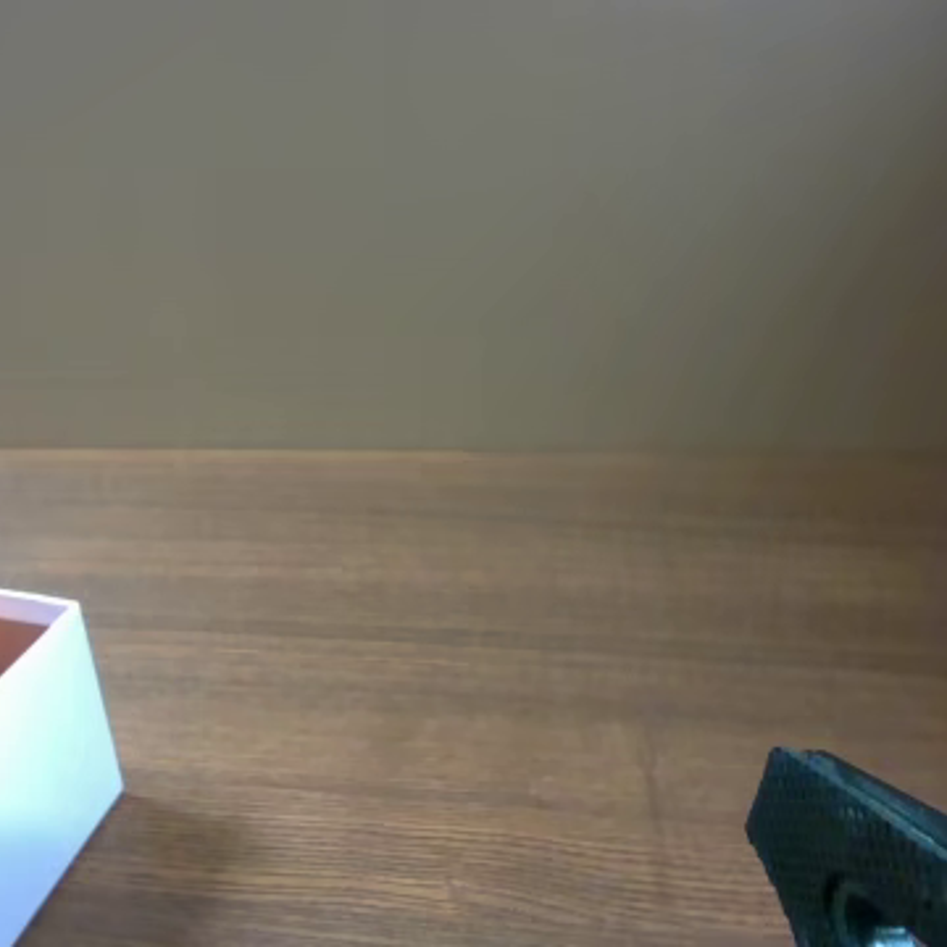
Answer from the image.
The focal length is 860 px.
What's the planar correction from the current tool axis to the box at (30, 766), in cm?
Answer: Left 11.6 cm / down 13.5 cm.
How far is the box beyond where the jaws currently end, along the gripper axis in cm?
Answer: Roughly 14.3 cm.
